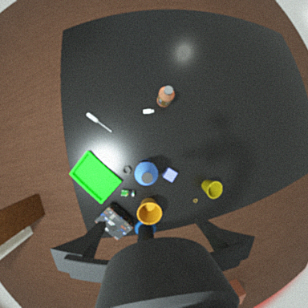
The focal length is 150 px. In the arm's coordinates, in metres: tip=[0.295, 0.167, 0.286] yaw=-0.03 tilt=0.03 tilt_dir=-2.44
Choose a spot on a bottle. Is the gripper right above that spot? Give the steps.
Bottle: pixel (146, 176)
Where the gripper would land: (146, 178)
Gap right in the picture ≈ 0.001 m
Gap up in the picture ≈ 0.006 m
Picture right, in the arm's axes = (cos(yaw), sin(yaw)) = (cos(-0.03), sin(-0.03)) = (1.000, -0.030)
Picture up, in the arm's axes = (-sin(yaw), cos(yaw)) = (0.030, 1.000)
Move = gap right × picture right + gap up × picture up = 0.001 × (1.000, -0.030) + 0.006 × (0.030, 1.000) = (0.001, 0.006) m
Target = tip + move = (0.295, 0.167) + (0.001, 0.006) = (0.296, 0.173) m
Distance to move = √(0.001² + 0.006²) = 0.006 m
Lined up (within 0.02 m)? 0.006 < 0.02, so yes
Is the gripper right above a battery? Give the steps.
Battery: pixel (128, 192)
Where the gripper would land: (146, 178)
Gap right in the picture ≈ -0.069 m
Gap up in the picture ≈ -0.095 m
Picture right, in the arm's axes = (cos(yaw), sin(yaw)) = (cos(-0.03), sin(-0.03)) = (1.000, -0.030)
Picture up, in the arm's axes = (-sin(yaw), cos(yaw)) = (0.030, 1.000)
Move = gap right × picture right + gap up × picture up = -0.069 × (1.000, -0.030) + (-0.095) × (0.030, 1.000) = (-0.072, -0.093) m
Target = tip + move = (0.295, 0.167) + (-0.072, -0.093) = (0.223, 0.074) m
Distance to move = √((-0.072)² + (-0.093)²) = 0.118 m
Lined up (within 0.02 m)? 0.118 ≥ 0.02, so no
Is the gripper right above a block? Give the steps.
Block: pixel (169, 174)
Where the gripper would land: (146, 178)
Gap right in the picture ≈ 0.092 m
Gap up in the picture ≈ -0.023 m (as if seen from straight overhead; perspective puts the point's pixel above the landing spot)
Picture right, in the arm's axes = (cos(yaw), sin(yaw)) = (cos(-0.03), sin(-0.03)) = (1.000, -0.030)
Picture up, in the arm's axes = (-sin(yaw), cos(yaw)) = (0.030, 1.000)
Move = gap right × picture right + gap up × picture up = 0.092 × (1.000, -0.030) + (-0.023) × (0.030, 1.000) = (0.091, -0.026) m
Target = tip + move = (0.295, 0.167) + (0.091, -0.026) = (0.386, 0.141) m
Distance to move = √(0.091² + (-0.026)²) = 0.095 m
Lined up (within 0.02 m)? 0.095 ≥ 0.02, so no
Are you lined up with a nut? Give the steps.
Nut: pixel (123, 172)
Where the gripper would land: (146, 178)
Gap right in the picture ≈ -0.083 m
Gap up in the picture ≈ -0.012 m (as if seen from straight overhead; perspective puts the point's pixel above the landing spot)
Picture right, in the arm's axes = (cos(yaw), sin(yaw)) = (cos(-0.03), sin(-0.03)) = (1.000, -0.030)
Picture up, in the arm's axes = (-sin(yaw), cos(yaw)) = (0.030, 1.000)
Move = gap right × picture right + gap up × picture up = -0.083 × (1.000, -0.030) + (-0.012) × (0.030, 1.000) = (-0.083, -0.010) m
Target = tip + move = (0.295, 0.167) + (-0.083, -0.010) = (0.212, 0.157) m
Distance to move = √((-0.083)² + (-0.010)²) = 0.084 m
Lined up (within 0.02 m)? 0.084 ≥ 0.02, so no
